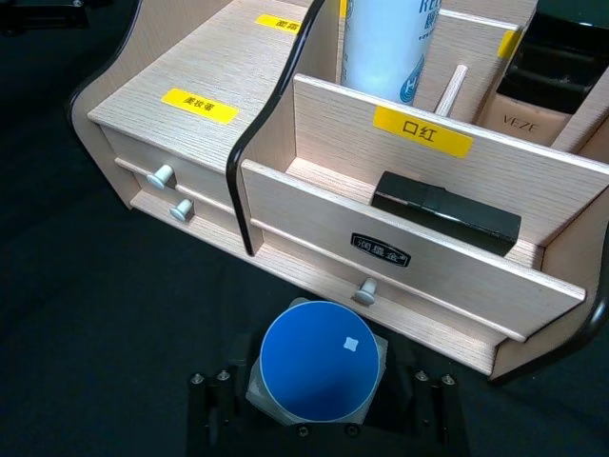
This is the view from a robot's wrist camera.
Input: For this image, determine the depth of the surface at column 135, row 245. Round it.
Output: The surface at column 135, row 245 sits about 0.27 metres away.
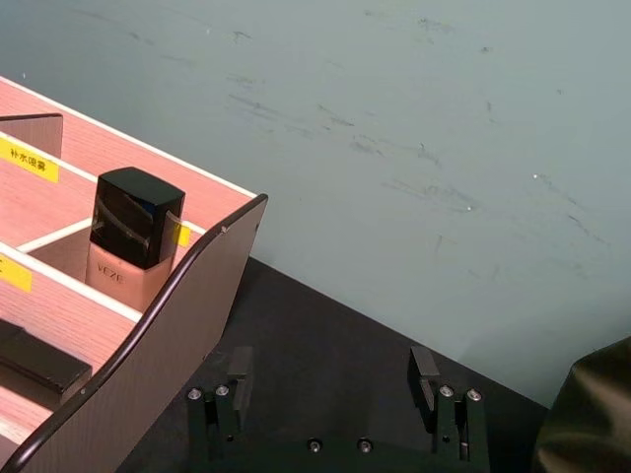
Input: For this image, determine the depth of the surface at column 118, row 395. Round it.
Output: The surface at column 118, row 395 sits about 0.17 metres away.
